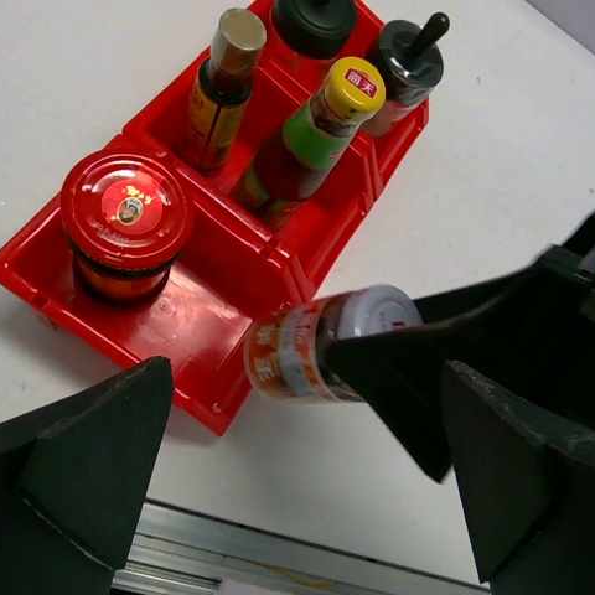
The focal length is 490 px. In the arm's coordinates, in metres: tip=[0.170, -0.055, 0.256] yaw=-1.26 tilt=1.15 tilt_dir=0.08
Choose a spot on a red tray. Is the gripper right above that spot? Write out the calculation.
Red tray: at (200, 327)
Going straight down, the gripper lands at: (169, 384)
Offset right in the picture ≈ 0.020 m
Offset up in the picture ≈ 0.044 m
Picture right, in the arm's axes = (cos(yaw), sin(yaw)) = (cos(-1.26), sin(-1.26)) = (0.306, -0.952)
Picture up, in the arm's axes = (-sin(yaw), cos(yaw)) = (0.952, 0.306)
Move = offset right × picture right + offset up × picture up = 0.020 × (0.306, -0.952) + 0.044 × (0.952, 0.306) = (0.048, -0.006) m
Target = tip + move = (0.170, -0.055) + (0.048, -0.006) = (0.218, -0.061) m
Length of the move = √(0.048² + (-0.006)²) = 0.048 m
Lined up (within 0.02 m)? 0.048 ≥ 0.02, so no
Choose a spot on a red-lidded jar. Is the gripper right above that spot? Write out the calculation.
Red-lidded jar: at (125, 211)
Going straight down, the gripper lands at: (169, 384)
Offset right in the picture ≈ -0.048 m
Offset up in the picture ≈ 0.080 m
Picture right, in the arm's axes = (cos(yaw), sin(yaw)) = (cos(-1.26), sin(-1.26)) = (0.306, -0.952)
Picture up, in the arm's axes = (-sin(yaw), cos(yaw)) = (0.952, 0.306)
Move = offset right × picture right + offset up × picture up = -0.048 × (0.306, -0.952) + 0.080 × (0.952, 0.306) = (0.061, 0.070) m
Target = tip + move = (0.170, -0.055) + (0.061, 0.070) = (0.231, 0.015) m
Length of the move = √(0.061² + 0.070²) = 0.093 m
Lined up (within 0.02 m)? 0.093 ≥ 0.02, so no
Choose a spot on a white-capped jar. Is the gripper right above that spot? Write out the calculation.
White-capped jar: at (306, 353)
Going straight down, the gripper lands at: (169, 384)
Offset right in the picture ≈ 0.044 m
Offset up in the picture ≈ 0.011 m
Picture right, in the arm's axes = (cos(yaw), sin(yaw)) = (cos(-1.26), sin(-1.26)) = (0.306, -0.952)
Picture up, in the arm's axes = (-sin(yaw), cos(yaw)) = (0.952, 0.306)
Move = offset right × picture right + offset up × picture up = 0.044 × (0.306, -0.952) + 0.011 × (0.952, 0.306) = (0.024, -0.039) m
Target = tip + move = (0.170, -0.055) + (0.024, -0.039) = (0.194, -0.094) m
Length of the move = √(0.024² + (-0.039)²) = 0.046 m
Lined up (within 0.02 m)? 0.046 ≥ 0.02, so no
